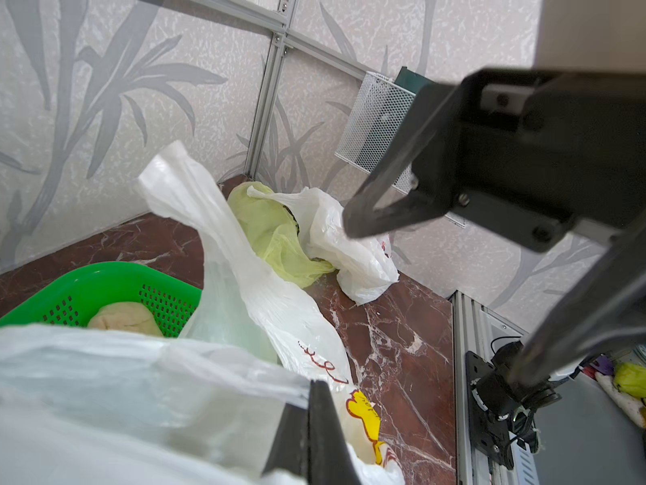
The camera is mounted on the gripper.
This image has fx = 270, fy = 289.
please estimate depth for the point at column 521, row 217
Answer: 5.3 inches
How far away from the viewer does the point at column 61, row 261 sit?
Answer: 16.4 inches
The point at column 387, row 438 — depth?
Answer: 16.7 inches
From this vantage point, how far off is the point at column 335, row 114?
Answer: 29.5 inches
